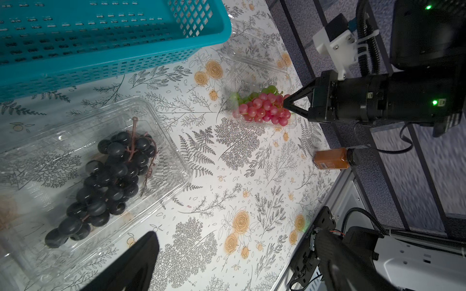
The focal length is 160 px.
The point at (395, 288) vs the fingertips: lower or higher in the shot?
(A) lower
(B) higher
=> A
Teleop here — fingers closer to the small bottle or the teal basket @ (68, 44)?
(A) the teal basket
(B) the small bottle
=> A
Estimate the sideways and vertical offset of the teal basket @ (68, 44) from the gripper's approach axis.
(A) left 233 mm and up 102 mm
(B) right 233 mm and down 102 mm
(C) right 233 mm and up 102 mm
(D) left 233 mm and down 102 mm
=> A
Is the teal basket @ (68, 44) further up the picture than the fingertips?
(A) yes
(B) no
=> A
